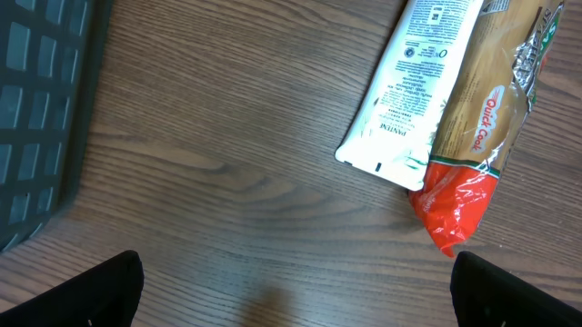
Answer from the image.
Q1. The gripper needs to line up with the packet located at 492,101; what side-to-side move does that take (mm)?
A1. right: 143 mm

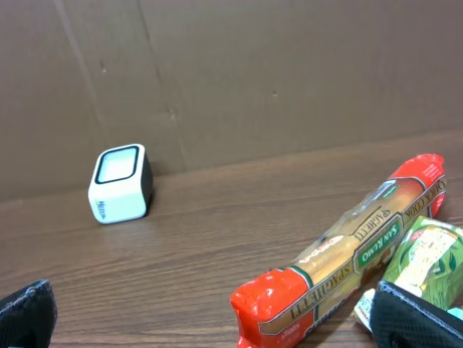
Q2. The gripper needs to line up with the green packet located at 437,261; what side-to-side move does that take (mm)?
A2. right: 174 mm

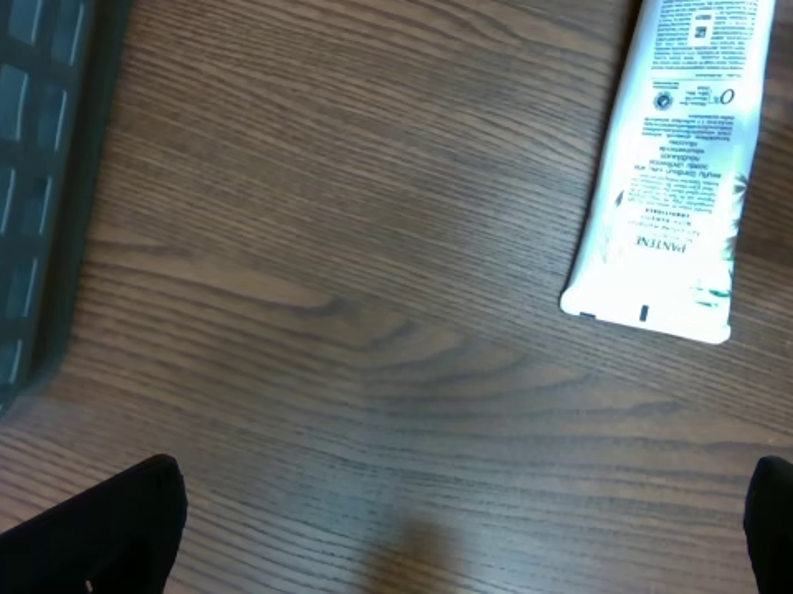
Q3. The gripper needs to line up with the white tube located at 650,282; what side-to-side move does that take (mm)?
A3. right: 87 mm

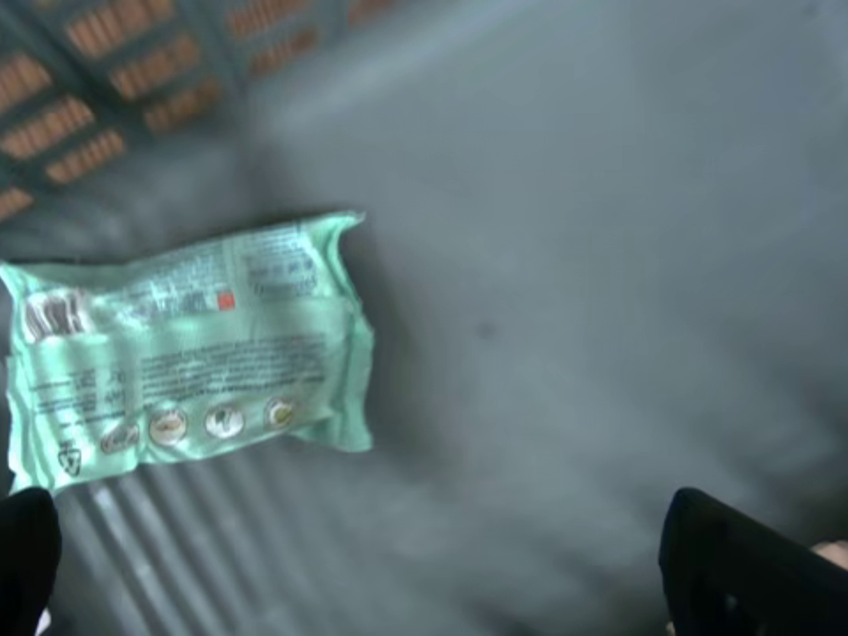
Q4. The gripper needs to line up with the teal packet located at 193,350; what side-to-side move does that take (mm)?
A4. left: 50 mm

